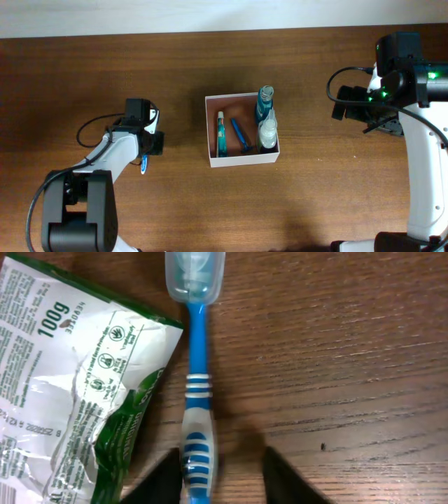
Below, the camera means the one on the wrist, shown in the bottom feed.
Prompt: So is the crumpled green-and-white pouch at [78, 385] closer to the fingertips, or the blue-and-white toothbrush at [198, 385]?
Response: The blue-and-white toothbrush

